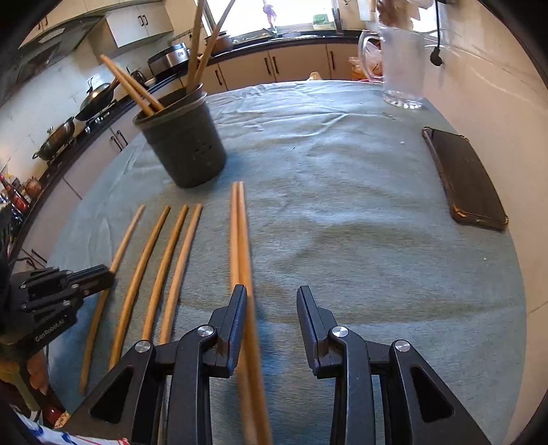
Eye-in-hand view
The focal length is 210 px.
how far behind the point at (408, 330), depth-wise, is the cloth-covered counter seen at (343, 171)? ~3.5 inches.
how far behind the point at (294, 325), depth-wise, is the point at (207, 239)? ~2.2 inches.
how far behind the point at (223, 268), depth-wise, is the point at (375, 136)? ~2.2 inches.
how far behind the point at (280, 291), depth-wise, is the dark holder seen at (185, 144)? ~1.8 inches.
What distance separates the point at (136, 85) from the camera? ~6.0 inches.
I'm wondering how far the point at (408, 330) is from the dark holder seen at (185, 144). ~9.5 inches.
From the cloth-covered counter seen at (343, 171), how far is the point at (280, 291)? ~5.1 inches.
